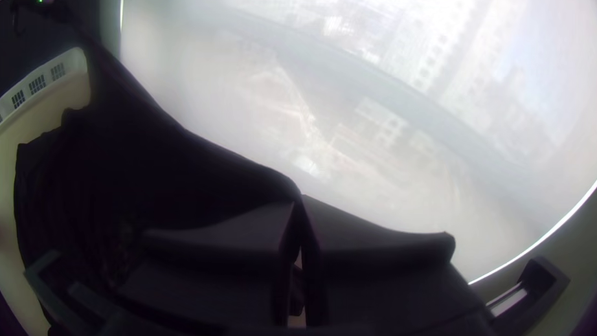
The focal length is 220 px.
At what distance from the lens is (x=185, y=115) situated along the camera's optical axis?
75.1cm

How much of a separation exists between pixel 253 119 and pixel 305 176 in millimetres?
223

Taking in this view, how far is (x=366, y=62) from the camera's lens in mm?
410

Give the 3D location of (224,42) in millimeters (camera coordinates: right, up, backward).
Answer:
(-203, 337, -513)

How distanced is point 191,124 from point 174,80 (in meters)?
0.181

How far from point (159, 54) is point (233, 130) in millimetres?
455

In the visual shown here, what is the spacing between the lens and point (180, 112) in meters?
0.759

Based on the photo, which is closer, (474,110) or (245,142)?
(474,110)

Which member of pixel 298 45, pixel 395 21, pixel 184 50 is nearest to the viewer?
pixel 395 21

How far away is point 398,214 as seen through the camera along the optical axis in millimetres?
569

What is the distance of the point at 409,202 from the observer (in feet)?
1.754

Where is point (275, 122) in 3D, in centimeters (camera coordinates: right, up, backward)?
(-6.0, 12.1, -58.9)

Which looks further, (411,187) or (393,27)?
(411,187)

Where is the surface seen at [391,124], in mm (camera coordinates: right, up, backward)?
(207, 93, -462)

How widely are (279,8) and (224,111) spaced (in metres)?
0.356

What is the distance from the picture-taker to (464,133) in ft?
1.244

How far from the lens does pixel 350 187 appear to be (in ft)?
1.965

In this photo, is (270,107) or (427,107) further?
(270,107)

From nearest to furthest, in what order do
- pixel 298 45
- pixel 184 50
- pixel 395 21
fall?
pixel 395 21
pixel 298 45
pixel 184 50

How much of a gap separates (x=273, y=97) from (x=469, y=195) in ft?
1.867

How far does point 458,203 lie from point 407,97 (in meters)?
0.311

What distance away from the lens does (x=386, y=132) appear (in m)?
0.476

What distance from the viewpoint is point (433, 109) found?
1.287 ft
